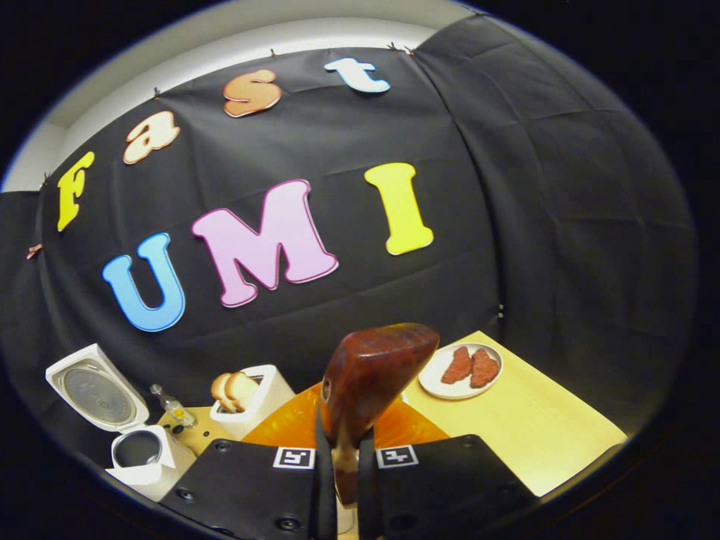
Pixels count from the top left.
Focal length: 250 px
### When you look at this photo, can you tell me which of the two, the small bottle seen at (175, 411) or the spoon seen at (378, 367), is positioned farther away from the camera that took it?
The small bottle.

### When you look at this photo, can you tell me which of the two, the spot at pixel (402, 174) or the spot at pixel (223, 412), is positioned farther away from the camera that took it?
The spot at pixel (402, 174).

### When you look at this photo, can you tell me which of the two, the spot at pixel (529, 208) or the spot at pixel (244, 432), is positioned farther away from the camera that took it?
The spot at pixel (529, 208).

### When you look at this photo, can you tell me which of the two, the spot at pixel (347, 193) or the spot at pixel (467, 252), is positioned farther away from the camera that took it?
The spot at pixel (467, 252).

### Depth reading at the spot at pixel (415, 169) (cm)? Round it.
About 69 centimeters.

### Length of the straight line joining the small bottle seen at (175, 411) and the spoon seen at (378, 367) (cm)? Round it.
About 75 centimeters.

